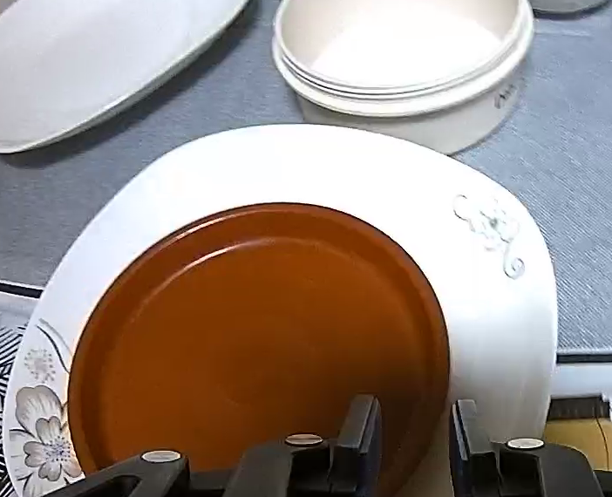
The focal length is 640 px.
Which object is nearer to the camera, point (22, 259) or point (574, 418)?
point (574, 418)

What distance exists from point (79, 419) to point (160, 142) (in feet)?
0.706

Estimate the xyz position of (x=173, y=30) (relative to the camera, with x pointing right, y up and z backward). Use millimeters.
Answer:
(-96, 153, -443)

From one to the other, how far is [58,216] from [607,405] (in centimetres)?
29.8

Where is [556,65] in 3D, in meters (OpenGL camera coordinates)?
(0.135, 0.102, -0.334)

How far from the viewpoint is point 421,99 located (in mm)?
296

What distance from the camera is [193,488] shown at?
0.299 feet

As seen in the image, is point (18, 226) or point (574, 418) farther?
point (18, 226)

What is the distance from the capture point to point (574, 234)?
0.881ft

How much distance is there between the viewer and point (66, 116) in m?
0.414

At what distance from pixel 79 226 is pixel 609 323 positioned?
0.272 meters

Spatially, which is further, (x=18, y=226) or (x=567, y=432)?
(x=18, y=226)

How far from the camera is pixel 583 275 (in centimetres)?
25.7

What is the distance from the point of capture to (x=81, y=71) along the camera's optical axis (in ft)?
1.453

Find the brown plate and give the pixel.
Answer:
(256, 340)

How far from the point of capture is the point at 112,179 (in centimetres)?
36.5

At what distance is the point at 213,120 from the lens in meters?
0.368

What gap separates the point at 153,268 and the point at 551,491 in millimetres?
153
